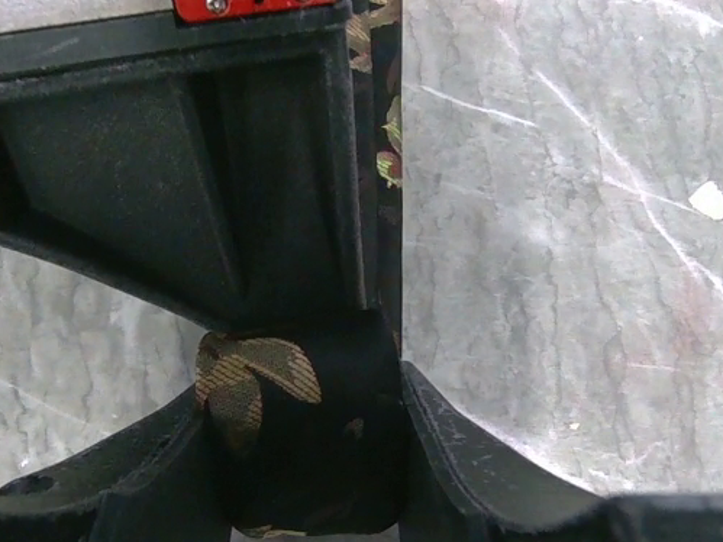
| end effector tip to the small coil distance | 4.2cm |
